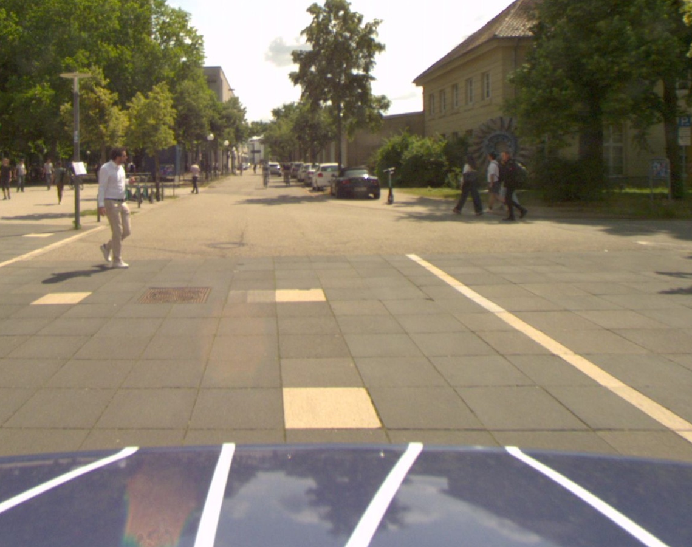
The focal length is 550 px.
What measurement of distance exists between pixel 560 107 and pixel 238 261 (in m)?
13.5

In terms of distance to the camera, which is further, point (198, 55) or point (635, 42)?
point (198, 55)

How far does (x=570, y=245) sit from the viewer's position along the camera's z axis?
11.6m

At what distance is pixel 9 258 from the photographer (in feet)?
30.5

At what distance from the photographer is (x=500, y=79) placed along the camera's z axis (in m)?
30.3

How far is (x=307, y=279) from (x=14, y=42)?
1577 inches

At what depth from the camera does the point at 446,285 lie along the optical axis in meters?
7.83

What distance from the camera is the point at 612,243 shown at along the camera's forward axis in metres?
12.0

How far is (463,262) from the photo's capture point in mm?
9580

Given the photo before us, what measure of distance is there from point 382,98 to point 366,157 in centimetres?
1771

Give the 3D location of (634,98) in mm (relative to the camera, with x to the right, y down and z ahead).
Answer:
(8278, -5283, 17819)

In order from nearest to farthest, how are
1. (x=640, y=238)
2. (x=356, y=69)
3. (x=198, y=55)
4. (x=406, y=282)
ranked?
(x=406, y=282)
(x=640, y=238)
(x=356, y=69)
(x=198, y=55)

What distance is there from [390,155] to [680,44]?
16502mm

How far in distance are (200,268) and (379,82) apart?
19986mm

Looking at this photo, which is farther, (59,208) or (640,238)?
(59,208)

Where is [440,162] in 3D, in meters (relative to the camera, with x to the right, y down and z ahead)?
(4.73, -5.95, 30.40)

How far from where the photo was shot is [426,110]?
43801 mm

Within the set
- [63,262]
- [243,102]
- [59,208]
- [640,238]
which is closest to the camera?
[63,262]

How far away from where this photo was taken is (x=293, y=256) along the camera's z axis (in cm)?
992

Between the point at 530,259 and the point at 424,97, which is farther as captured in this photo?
the point at 424,97

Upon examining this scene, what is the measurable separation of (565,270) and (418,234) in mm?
4346

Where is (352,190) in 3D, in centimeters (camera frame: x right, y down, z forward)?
(9, -328, 2207)

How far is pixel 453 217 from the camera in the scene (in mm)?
16950
